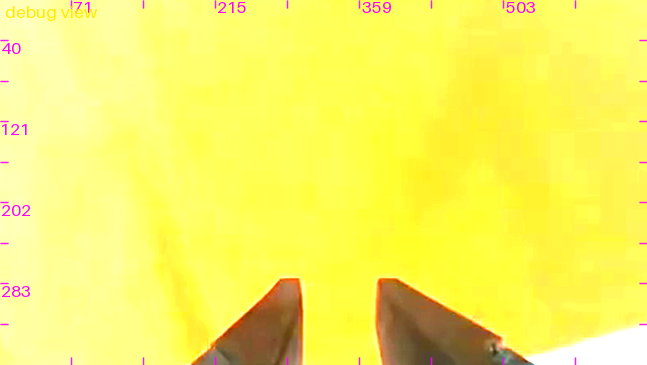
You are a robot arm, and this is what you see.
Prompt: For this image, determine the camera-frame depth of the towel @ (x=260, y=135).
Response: It's 7.2 inches away.

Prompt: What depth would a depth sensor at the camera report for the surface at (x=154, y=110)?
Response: About 7.6 inches.

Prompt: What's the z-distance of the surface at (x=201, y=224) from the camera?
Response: The depth is 7.6 inches.

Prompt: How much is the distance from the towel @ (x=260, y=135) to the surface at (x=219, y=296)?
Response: My estimate is 2.5 inches.

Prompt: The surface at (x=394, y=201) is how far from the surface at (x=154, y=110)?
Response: Roughly 3.7 inches.

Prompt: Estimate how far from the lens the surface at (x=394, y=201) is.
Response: Roughly 6.7 inches from the viewpoint.

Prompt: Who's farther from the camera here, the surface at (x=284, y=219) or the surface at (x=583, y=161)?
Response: The surface at (x=284, y=219), by depth.

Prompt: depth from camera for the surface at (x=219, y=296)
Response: Maybe 7.6 inches.

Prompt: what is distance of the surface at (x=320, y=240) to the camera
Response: Around 7.1 inches.

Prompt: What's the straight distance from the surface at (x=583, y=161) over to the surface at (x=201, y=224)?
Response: The distance is about 5.1 inches.

